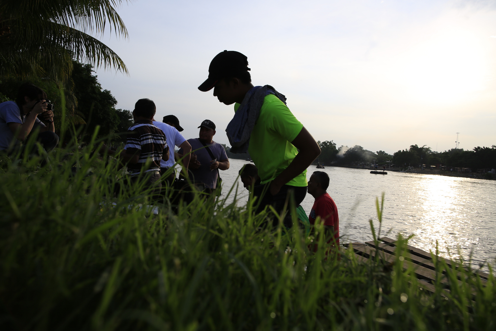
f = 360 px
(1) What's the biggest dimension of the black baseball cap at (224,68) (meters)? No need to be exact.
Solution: About 0.33 m.
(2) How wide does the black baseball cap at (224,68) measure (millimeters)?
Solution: It measures about 149 mm.
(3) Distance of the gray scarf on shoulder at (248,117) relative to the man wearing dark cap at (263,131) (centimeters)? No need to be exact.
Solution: 12 cm
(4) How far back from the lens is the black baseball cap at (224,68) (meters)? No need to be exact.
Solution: 2.13 m.
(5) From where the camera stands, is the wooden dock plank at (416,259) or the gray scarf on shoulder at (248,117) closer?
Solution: the gray scarf on shoulder
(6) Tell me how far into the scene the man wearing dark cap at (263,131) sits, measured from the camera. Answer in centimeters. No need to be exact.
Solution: 216 cm from the camera.
